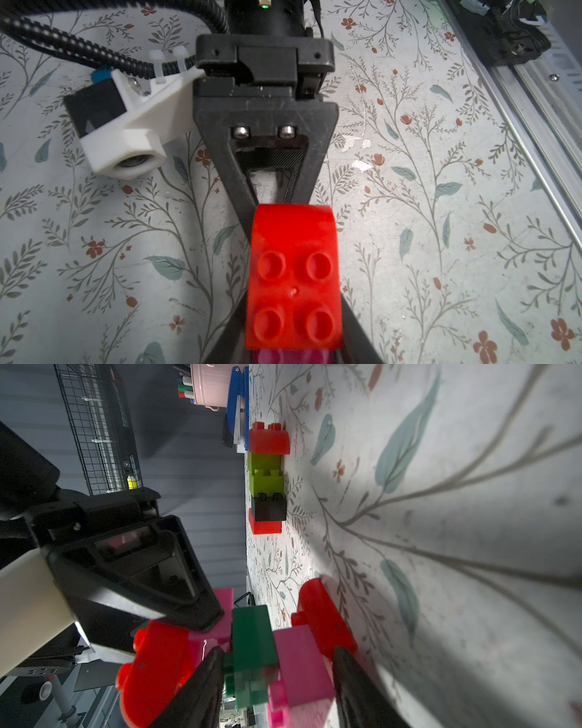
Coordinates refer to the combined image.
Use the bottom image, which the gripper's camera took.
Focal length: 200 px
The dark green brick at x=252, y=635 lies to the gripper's left.
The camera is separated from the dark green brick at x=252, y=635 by 10.1 cm.
